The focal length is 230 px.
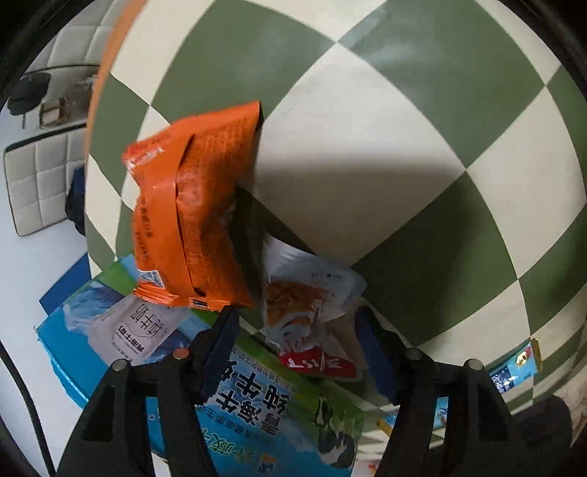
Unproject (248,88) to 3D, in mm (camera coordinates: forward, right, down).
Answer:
(72, -19, -64)

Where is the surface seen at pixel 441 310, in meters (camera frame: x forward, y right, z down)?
(0.095, 0.076, 0.032)

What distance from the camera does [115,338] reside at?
3.85 inches

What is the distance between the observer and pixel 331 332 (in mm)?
126

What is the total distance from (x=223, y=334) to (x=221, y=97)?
0.342ft

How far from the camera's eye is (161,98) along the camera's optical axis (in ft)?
0.271

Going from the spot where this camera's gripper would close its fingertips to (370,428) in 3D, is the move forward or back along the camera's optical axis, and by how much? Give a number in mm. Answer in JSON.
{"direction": "forward", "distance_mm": 61}

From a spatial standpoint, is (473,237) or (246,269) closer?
(473,237)

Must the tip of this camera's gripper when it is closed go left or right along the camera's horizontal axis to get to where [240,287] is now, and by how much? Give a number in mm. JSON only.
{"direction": "left", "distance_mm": 29}

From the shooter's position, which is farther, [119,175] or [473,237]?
[119,175]

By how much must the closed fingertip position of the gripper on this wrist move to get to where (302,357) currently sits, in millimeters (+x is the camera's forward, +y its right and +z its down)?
(9, 5, 38)

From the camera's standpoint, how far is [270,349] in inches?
6.15

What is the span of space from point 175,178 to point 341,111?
6.9cm

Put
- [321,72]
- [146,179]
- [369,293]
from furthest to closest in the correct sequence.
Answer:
1. [369,293]
2. [146,179]
3. [321,72]

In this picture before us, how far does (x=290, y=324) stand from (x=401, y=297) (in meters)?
0.061

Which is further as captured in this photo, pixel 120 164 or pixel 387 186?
pixel 120 164

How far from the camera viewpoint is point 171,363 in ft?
0.219

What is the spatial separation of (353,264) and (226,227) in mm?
61

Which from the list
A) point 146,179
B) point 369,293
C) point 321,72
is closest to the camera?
point 321,72

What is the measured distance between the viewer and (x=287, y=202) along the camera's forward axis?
0.094 metres

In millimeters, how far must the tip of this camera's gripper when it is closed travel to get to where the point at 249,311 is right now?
31

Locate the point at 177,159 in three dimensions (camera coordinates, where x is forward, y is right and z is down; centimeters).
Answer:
(8.1, -5.0, -3.8)

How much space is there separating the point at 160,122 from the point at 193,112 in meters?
0.026

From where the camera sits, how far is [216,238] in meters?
0.099

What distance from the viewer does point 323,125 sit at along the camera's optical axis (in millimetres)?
74

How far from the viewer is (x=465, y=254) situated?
0.260 ft

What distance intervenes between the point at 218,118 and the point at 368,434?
0.341 m
